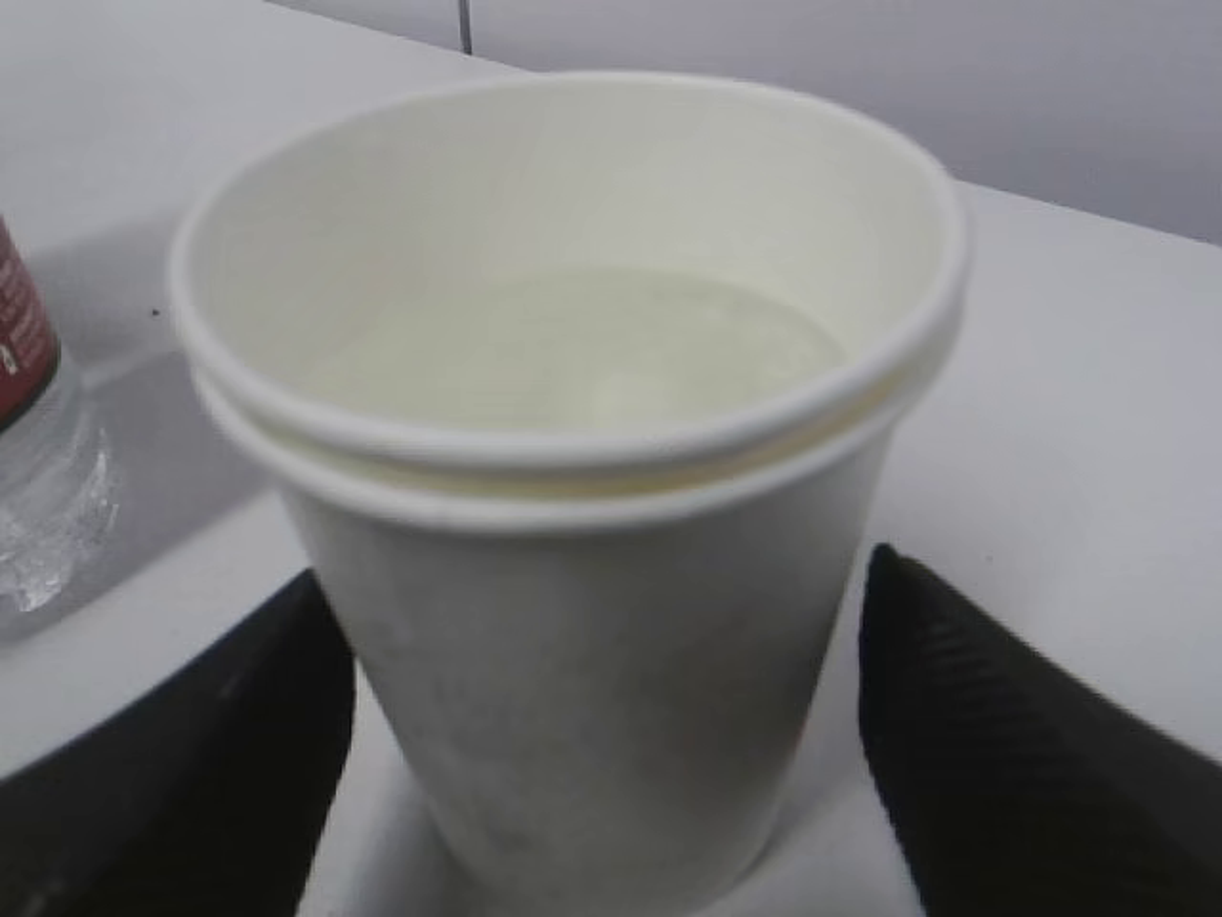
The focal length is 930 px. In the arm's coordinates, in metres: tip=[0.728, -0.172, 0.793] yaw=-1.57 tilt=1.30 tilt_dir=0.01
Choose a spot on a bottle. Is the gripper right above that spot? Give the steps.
Bottle: pixel (48, 530)
Where the gripper would land: (604, 753)
Error right in the image ≈ -0.100 m
Error up in the image ≈ 0.043 m
Image right, in the arm's axes = (cos(yaw), sin(yaw)) = (cos(-1.57), sin(-1.57)) = (0.001, -1.000)
Image up, in the arm's axes = (-sin(yaw), cos(yaw)) = (1.000, 0.001)
Move = error right × image right + error up × image up = -0.100 × (0.001, -1.000) + 0.043 × (1.000, 0.001) = (0.043, 0.100) m
Goal = tip + move = (0.728, -0.172) + (0.043, 0.100) = (0.771, -0.072) m
Length of the move = √(0.043² + 0.100²) = 0.109 m
Lined up (within 0.02 m)? 0.109 ≥ 0.02, so no
